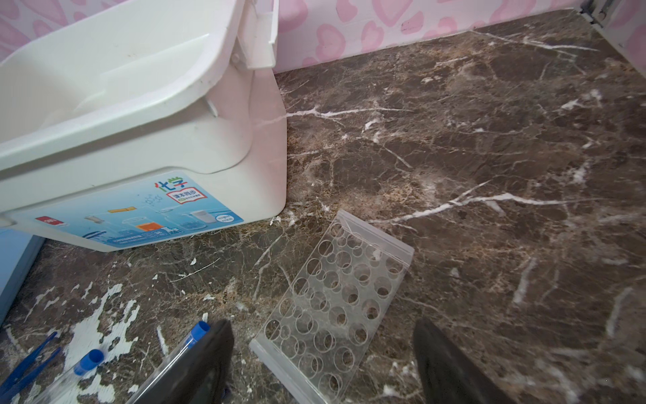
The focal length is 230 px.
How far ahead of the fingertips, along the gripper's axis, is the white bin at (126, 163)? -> Estimated 9.7 cm.
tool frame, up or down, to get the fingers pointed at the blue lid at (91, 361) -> In the end effector's frame, the vertical direction toward the blue lid at (91, 361) is down.
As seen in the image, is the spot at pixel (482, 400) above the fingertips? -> No.
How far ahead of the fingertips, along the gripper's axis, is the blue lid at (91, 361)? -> Estimated 8.1 cm.
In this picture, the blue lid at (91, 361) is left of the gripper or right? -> Pretty sure it's left.
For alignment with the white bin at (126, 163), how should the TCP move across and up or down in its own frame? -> Shift 13.8 cm to the left and 3.8 cm up.
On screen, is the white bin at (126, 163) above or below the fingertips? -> In the image, the white bin at (126, 163) is above the fingertips.
